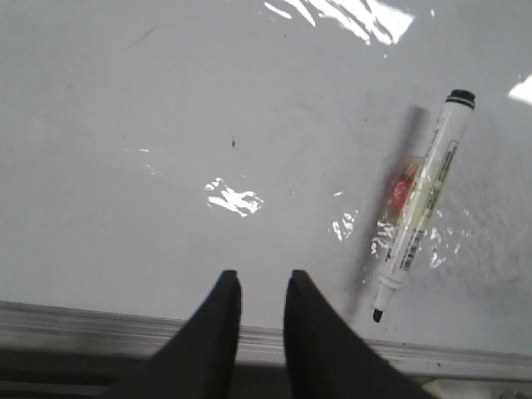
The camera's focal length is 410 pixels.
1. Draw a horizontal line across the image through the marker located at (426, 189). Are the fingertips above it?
No.
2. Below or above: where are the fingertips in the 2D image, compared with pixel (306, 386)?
The fingertips appear above pixel (306, 386) in the 2D image.
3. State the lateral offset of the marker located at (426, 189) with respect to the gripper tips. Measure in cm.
It's 9.4 cm right.
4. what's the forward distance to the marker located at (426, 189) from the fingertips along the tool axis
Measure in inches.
Something like 4.8 in.
